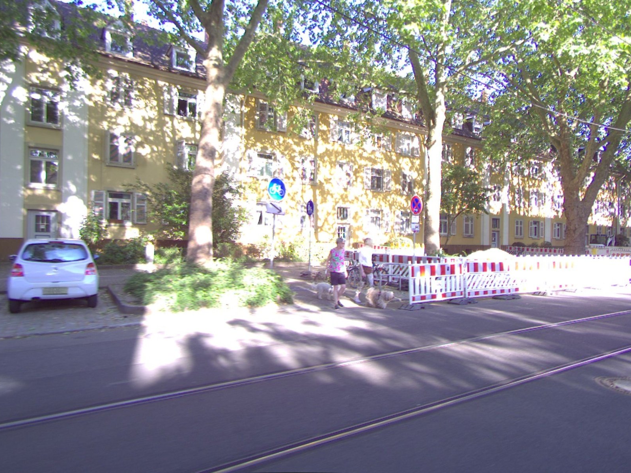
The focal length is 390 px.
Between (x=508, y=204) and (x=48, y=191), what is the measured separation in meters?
37.4

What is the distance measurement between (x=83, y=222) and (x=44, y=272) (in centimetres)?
1281

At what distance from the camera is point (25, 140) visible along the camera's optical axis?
17.4 metres

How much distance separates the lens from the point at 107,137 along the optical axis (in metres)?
19.4

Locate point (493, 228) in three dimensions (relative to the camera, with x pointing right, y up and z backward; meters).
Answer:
(16.55, 0.77, -37.18)

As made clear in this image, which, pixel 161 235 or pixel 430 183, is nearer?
pixel 430 183

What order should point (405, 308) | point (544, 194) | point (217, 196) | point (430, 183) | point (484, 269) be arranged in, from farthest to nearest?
point (544, 194) > point (217, 196) > point (430, 183) > point (484, 269) > point (405, 308)

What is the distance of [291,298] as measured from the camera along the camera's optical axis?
9.59 meters

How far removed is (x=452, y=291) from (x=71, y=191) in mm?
17777

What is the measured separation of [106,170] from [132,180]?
131 cm

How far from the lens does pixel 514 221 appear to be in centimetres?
3890

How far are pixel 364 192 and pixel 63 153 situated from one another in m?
18.7

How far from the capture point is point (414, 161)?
3112 cm

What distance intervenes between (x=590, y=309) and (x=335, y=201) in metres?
19.0

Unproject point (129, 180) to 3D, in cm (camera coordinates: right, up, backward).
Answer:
(-844, 244, -1721)

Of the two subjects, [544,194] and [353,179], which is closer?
[353,179]

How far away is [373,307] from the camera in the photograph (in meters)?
9.13

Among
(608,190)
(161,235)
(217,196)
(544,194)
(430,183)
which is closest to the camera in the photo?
(430,183)

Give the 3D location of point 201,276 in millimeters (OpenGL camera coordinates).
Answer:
(-2610, -879, -8732)

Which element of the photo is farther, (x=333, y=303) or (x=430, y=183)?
(x=430, y=183)

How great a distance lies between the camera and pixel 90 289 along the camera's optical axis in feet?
26.5

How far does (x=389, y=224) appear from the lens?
29.7 metres

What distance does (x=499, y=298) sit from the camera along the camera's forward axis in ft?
34.6
